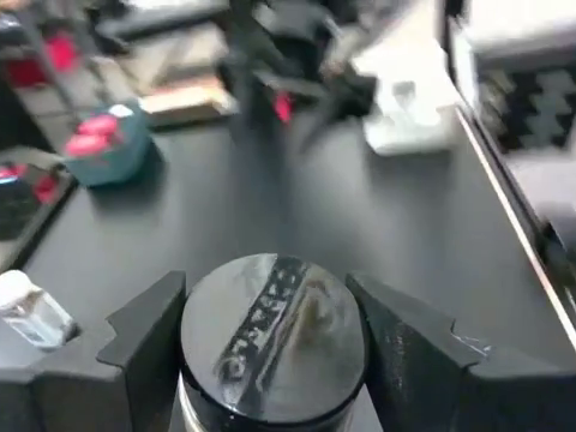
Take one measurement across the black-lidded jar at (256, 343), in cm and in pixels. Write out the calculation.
Physical size: about 3.9 cm
Endpoints: (181, 343), (365, 343)
Size in the image = 365 - 181 = 184 px
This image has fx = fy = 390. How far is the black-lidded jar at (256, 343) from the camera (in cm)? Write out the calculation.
Distance = focal length * physical size / size in the image = 390 * 3.9 / 184 = 8.3 cm
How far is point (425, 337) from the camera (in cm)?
6.8
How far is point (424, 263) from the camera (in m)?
0.45
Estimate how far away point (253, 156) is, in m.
0.70
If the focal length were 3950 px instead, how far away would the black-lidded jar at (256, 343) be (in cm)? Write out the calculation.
Distance = focal length * physical size / size in the image = 3950 * 3.9 / 184 = 83.7 cm
